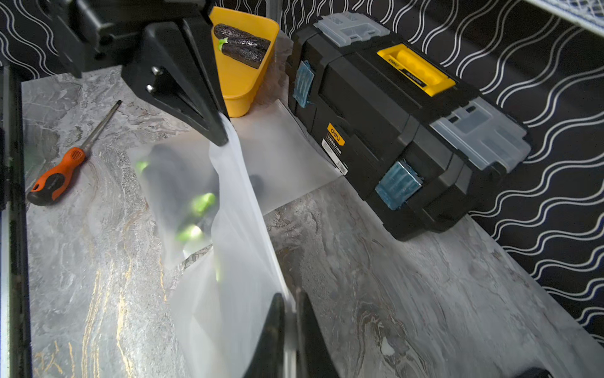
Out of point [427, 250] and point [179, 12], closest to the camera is point [179, 12].
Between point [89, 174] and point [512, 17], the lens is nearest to point [512, 17].
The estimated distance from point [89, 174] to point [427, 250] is 642 mm.
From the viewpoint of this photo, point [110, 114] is 463 mm away.
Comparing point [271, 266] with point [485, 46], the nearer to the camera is point [271, 266].
